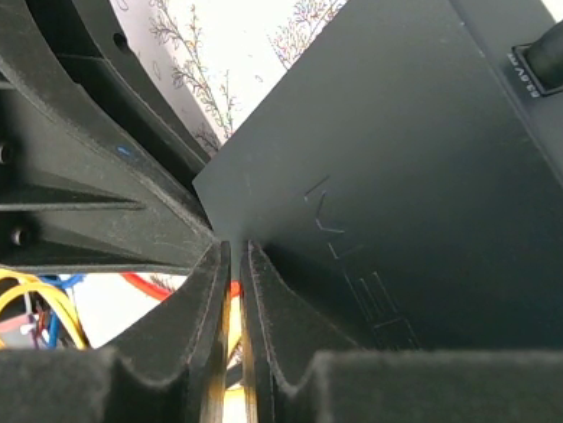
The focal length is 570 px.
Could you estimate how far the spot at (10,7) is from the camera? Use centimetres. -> 14.3
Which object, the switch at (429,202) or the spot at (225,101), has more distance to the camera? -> spot at (225,101)
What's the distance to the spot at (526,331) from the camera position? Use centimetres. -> 9.6
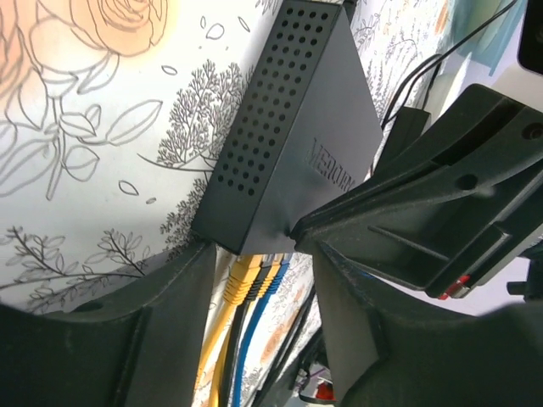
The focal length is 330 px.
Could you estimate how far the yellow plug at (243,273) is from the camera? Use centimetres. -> 16.3
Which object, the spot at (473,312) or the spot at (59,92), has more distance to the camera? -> spot at (473,312)
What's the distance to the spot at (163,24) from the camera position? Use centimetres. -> 8.9
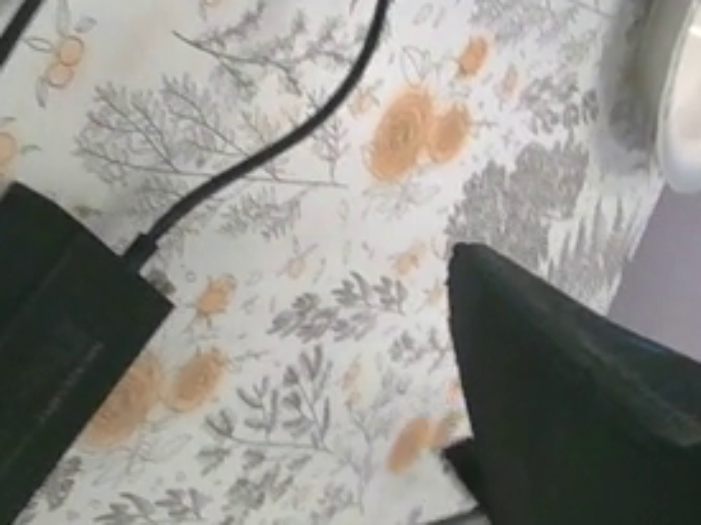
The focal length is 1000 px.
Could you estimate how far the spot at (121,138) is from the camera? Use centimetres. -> 31.8
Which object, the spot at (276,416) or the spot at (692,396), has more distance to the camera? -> spot at (276,416)
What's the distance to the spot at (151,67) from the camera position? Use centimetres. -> 31.5
